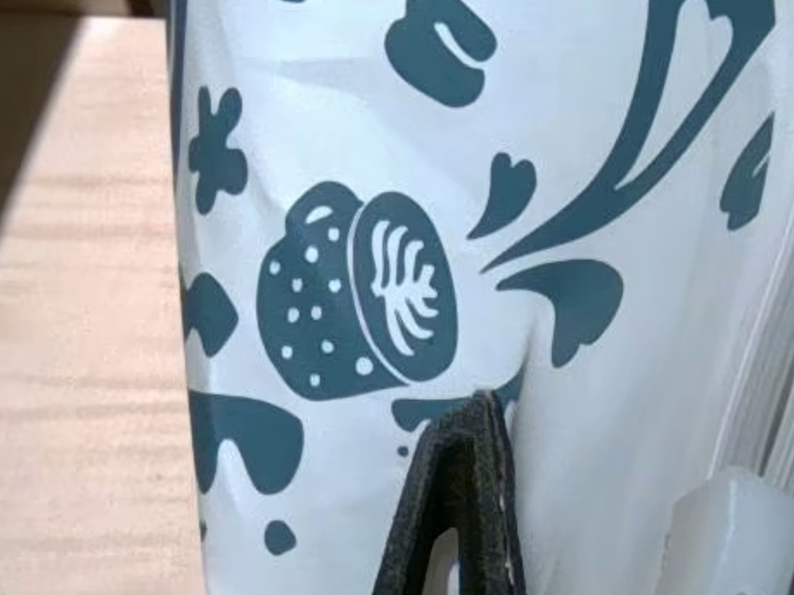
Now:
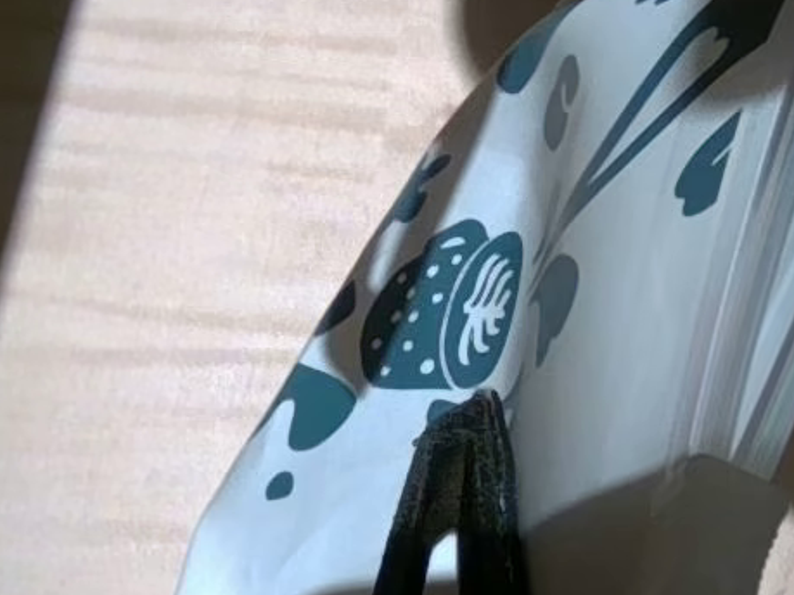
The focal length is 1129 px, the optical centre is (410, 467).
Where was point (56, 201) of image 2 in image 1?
out of view
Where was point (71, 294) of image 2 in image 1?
[1, 371]
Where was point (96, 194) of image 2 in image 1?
[26, 297]
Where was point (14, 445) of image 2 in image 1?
out of view
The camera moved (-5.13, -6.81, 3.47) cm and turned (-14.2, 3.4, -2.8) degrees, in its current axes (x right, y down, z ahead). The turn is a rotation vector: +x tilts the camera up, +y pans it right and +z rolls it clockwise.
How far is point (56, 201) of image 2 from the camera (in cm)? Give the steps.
In image 1: out of view, so can't triangulate
Depth ≈ 25.5 cm
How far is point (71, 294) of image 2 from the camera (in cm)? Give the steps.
In image 1: (1, 371)
Lens distortion: small
With the camera's turn undone = (1, 371) rotated by (14.2, -3.4, 2.8) degrees = (-90, 47)
Parallax in y = 47 − 294 = -247 px
Pixels from centre = 47 − 467 = -420 px
Depth = (focal length × move down − pixels from centre × move ahead) / parallax = (1129 × (-6.81) − (-420) × 3.47) / (-247) = (-7688.49 − (-1457.4)) / (-247) = -6231.09 / (-247) = 25.2 cm
